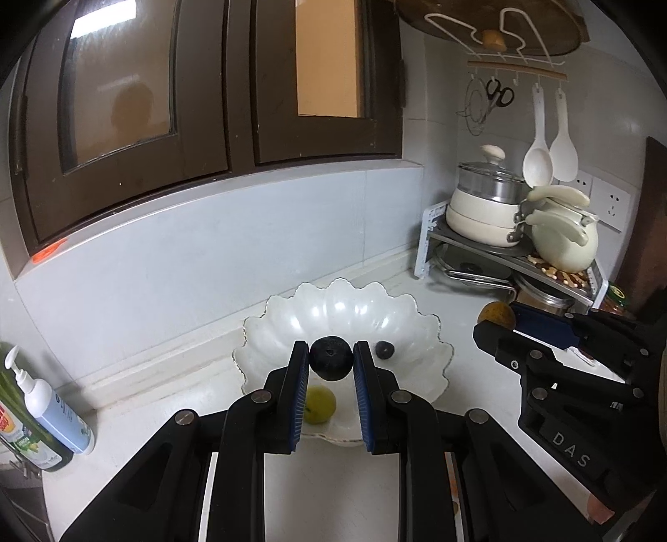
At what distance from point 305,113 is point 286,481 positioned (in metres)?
0.542

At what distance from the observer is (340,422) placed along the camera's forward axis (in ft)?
0.907

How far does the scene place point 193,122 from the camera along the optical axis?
0.898 ft

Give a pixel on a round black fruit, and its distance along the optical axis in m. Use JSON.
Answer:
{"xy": [332, 364], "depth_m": 0.115}

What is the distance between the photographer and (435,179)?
55.3cm

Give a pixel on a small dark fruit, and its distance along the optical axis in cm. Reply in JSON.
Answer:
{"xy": [384, 349], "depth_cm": 36.1}

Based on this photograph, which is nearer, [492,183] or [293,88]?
[293,88]

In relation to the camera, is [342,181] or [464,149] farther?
[464,149]

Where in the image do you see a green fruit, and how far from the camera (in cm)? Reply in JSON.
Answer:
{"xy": [319, 403], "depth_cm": 26.6}

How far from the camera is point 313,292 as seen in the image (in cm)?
42.9

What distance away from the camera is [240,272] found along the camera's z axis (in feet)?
1.185

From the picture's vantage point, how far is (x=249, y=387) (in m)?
0.272

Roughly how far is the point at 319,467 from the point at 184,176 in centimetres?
42.2

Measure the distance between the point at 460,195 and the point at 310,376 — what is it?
0.423 metres

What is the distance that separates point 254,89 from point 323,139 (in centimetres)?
15.9

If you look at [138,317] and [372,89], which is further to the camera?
[372,89]

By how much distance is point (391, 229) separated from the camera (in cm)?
53.1

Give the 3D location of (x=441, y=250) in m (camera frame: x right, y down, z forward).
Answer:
(0.273, -0.080, 0.590)

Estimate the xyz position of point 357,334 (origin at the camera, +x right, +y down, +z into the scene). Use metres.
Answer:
(0.044, 0.084, 0.414)

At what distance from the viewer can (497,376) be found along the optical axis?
0.326 m

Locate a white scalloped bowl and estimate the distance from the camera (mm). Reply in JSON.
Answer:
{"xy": [400, 317], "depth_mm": 394}
